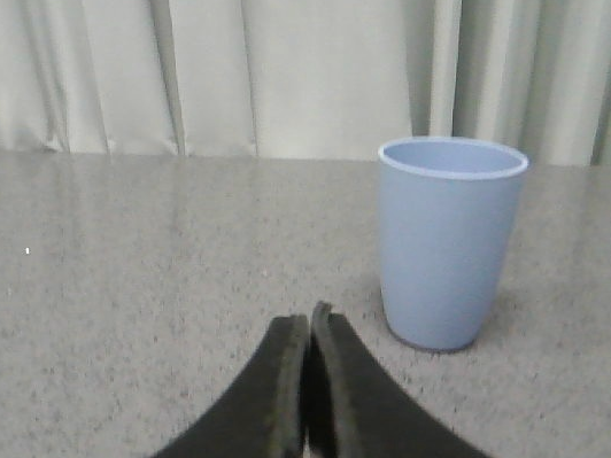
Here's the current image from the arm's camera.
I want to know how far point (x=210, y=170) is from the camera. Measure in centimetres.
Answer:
64.4
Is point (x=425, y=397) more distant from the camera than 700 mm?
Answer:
No.
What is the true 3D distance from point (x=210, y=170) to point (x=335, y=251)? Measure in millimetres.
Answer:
256
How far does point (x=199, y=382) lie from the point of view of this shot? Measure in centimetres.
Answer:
29.1
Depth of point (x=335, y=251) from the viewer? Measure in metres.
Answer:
0.443
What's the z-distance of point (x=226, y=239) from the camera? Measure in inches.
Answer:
18.2
